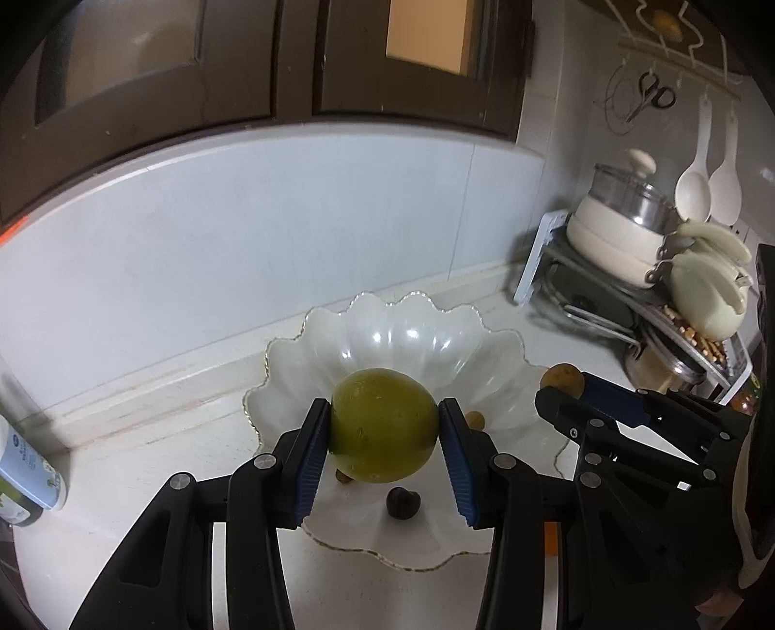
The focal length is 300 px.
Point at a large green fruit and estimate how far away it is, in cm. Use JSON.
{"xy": [383, 414], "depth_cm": 9.6}
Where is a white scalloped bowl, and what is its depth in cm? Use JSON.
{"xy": [448, 351], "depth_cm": 33.7}
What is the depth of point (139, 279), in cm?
18.9
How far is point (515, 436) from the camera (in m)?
0.26
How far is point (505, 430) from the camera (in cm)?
27.1
